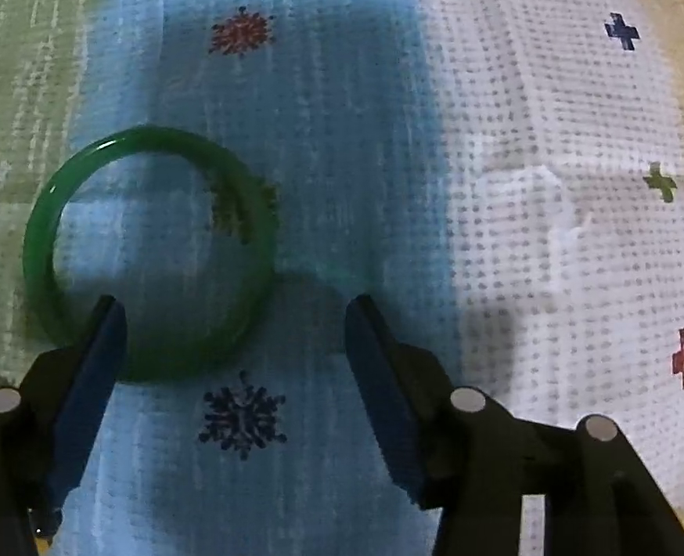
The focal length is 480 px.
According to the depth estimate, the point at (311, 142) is 134 mm from the camera.
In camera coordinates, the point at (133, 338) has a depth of 124 mm.
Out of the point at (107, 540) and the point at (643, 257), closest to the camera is the point at (107, 540).
